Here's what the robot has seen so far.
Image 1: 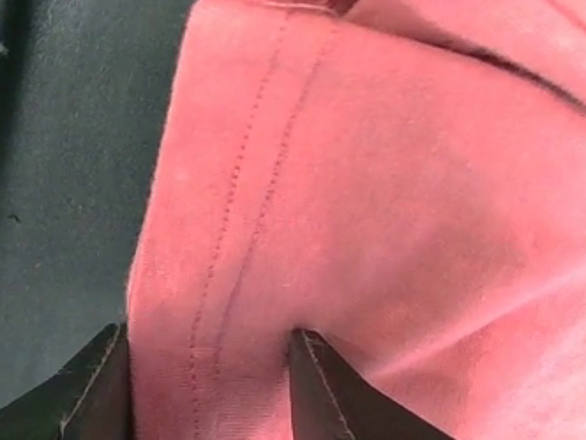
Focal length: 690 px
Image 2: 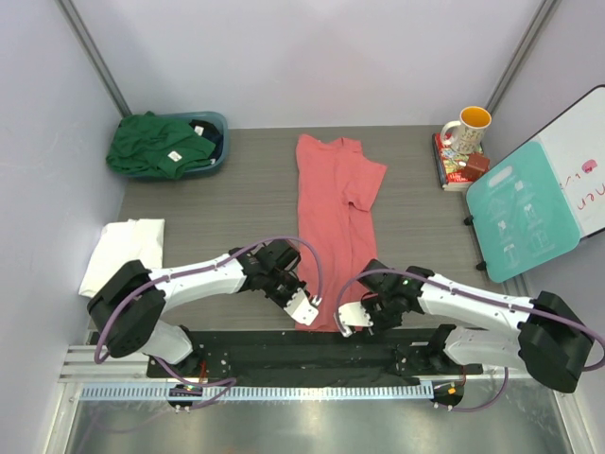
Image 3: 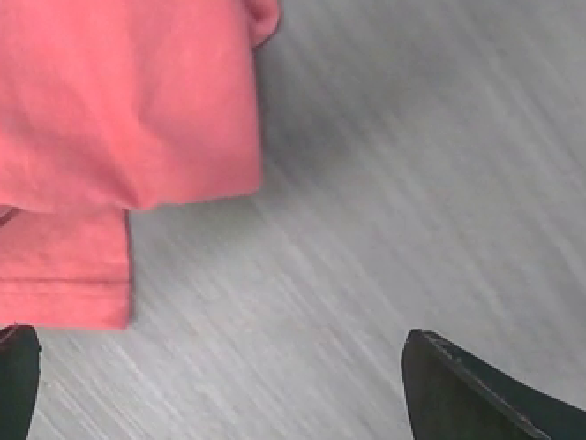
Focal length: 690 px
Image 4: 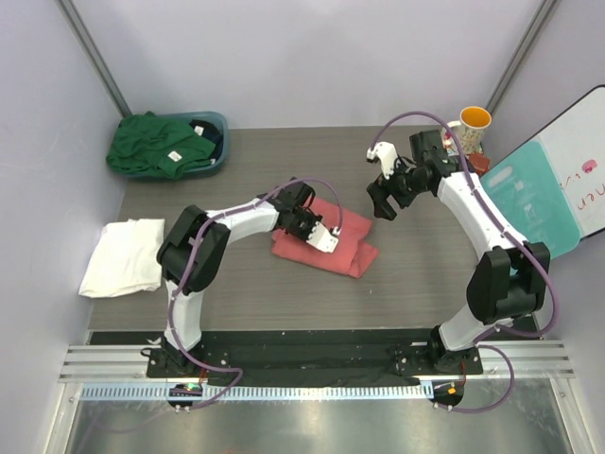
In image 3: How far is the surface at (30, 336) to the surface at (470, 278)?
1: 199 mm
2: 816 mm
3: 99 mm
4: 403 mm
1: 199 mm
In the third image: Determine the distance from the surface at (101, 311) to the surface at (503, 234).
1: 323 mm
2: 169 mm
2: 169 mm
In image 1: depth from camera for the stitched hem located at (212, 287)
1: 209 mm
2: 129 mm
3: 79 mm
2: 129 mm
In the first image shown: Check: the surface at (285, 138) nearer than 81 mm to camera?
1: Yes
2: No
2: No
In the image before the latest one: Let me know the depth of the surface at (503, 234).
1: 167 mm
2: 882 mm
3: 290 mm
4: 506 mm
3: 290 mm
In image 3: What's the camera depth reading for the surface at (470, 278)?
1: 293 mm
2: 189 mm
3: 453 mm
1: 293 mm
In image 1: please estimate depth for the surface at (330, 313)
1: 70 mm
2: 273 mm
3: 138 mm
3: 138 mm
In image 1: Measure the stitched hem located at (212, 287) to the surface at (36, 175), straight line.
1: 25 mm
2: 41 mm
2: 41 mm
